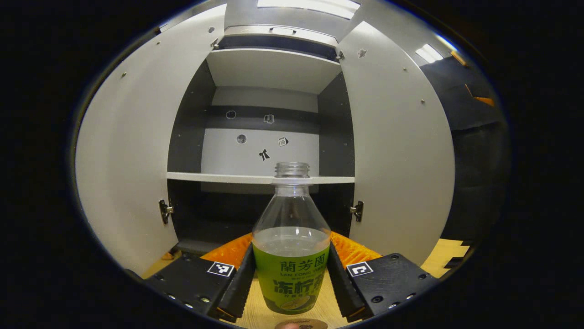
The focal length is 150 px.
depth at the cabinet at (x=266, y=68): 41.2 centimeters.
bottle position in the image: (x=291, y=255)
